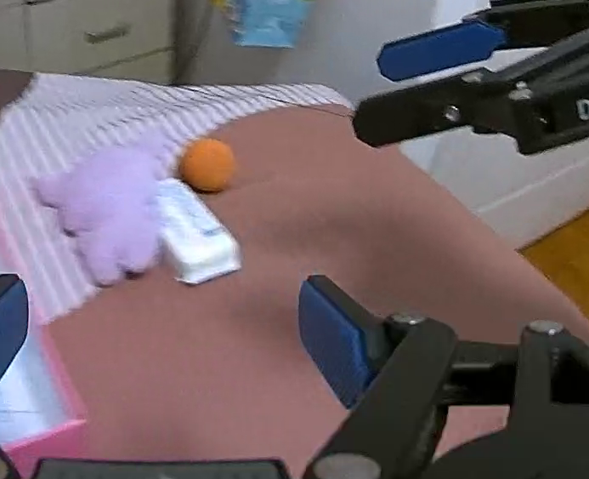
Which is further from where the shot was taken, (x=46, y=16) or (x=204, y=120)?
(x=46, y=16)

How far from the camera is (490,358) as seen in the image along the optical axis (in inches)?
3.80

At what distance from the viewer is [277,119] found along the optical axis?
0.593m

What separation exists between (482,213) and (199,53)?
2.252ft

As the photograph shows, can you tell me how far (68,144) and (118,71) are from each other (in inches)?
33.42

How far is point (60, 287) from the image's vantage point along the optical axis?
1.290 feet

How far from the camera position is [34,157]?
18.62 inches

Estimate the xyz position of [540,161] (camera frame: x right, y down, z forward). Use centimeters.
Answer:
(52.9, -14.6, 127.5)

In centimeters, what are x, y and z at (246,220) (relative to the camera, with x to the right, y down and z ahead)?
(-3.6, -1.4, 47.8)

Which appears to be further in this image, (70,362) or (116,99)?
(116,99)

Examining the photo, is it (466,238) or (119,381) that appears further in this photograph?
(466,238)

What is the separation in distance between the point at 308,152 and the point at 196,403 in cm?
27.5

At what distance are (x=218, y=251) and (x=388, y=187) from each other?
185 mm

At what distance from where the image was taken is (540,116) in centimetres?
17.5

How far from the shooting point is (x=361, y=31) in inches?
35.55

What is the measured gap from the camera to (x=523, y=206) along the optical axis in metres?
1.365

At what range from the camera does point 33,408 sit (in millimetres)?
313
